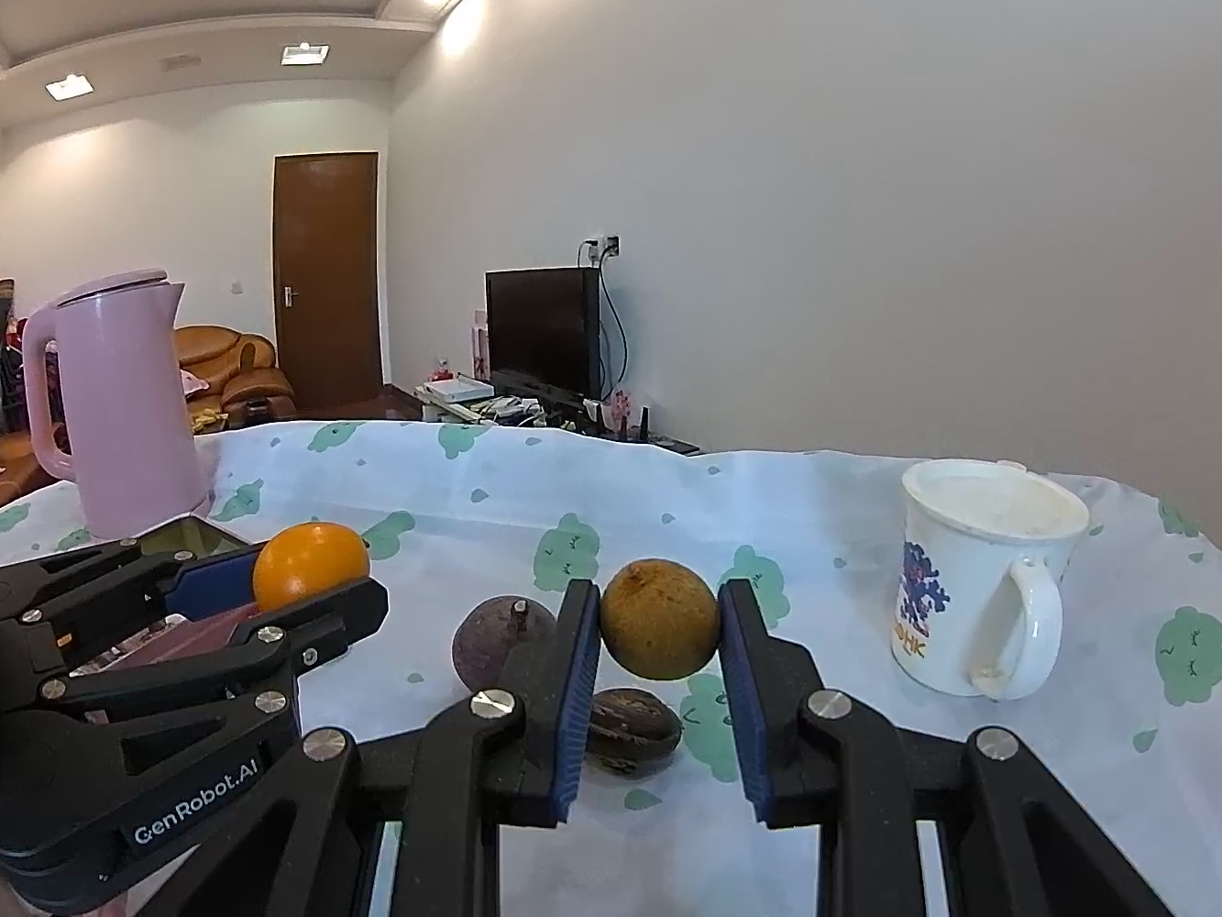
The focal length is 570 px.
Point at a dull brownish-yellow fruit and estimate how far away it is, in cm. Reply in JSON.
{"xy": [659, 612], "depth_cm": 10.8}
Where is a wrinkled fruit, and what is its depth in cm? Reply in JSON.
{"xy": [634, 732], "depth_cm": 19.1}
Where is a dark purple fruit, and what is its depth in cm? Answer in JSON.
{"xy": [497, 624], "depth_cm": 22.4}
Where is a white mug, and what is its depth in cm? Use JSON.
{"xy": [991, 537], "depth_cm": 19.8}
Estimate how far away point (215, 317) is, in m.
3.13
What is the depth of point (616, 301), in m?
1.86
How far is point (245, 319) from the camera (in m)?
3.30
